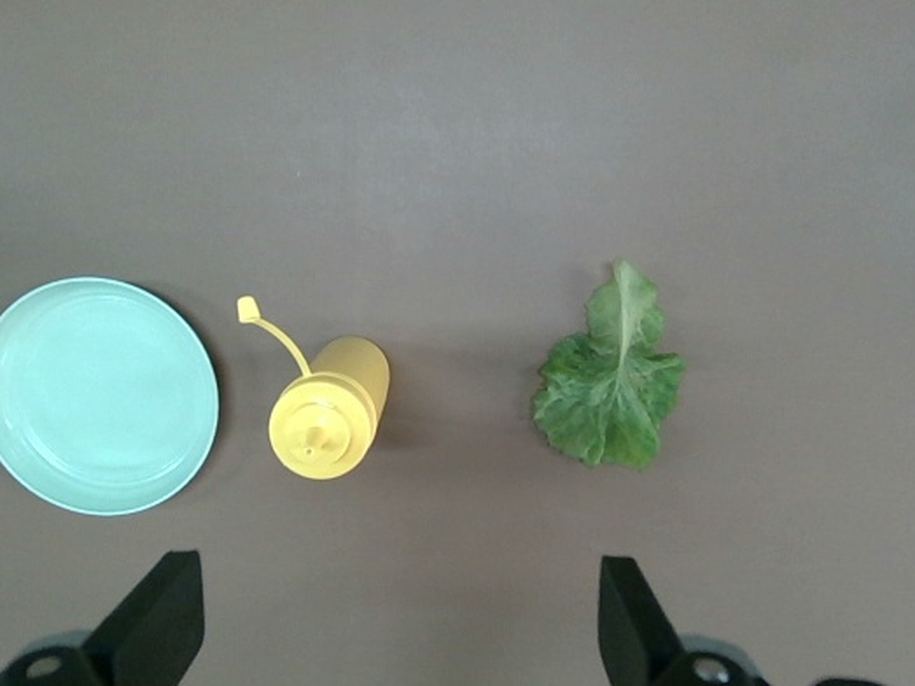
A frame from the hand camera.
Scanning the image from left to right, is the green lettuce leaf passed before the yellow squeeze bottle @ <326, 419>? Return JSON.
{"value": "no"}

Which direction, left or right, would you tug the green lettuce leaf to get it nearer the middle of the image? Return JSON.
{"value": "left"}

Coming at the yellow squeeze bottle @ <326, 419> from the side nearest the gripper: is that from the left or right in the image? Return JSON.
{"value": "right"}

